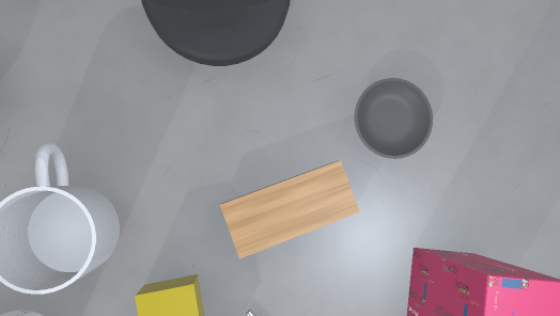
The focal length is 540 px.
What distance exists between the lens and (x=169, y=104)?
521 millimetres

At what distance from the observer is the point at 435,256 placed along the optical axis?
1.551 ft

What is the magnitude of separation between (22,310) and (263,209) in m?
0.232

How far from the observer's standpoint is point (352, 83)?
0.536 m

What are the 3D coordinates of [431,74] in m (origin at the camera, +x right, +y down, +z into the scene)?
(0.156, -0.086, 0.543)

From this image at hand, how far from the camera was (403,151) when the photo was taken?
1.724ft

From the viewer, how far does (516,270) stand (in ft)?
1.376

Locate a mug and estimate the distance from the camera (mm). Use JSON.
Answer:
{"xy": [49, 231], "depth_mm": 503}

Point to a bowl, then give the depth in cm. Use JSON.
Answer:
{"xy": [393, 117], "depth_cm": 53.4}

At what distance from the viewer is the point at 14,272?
1.451 ft

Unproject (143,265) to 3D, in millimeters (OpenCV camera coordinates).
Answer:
(-126, 100, 512)

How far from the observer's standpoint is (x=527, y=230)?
54.5 cm

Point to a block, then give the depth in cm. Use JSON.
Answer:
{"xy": [289, 208], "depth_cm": 49.9}

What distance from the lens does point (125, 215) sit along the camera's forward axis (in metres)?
0.513
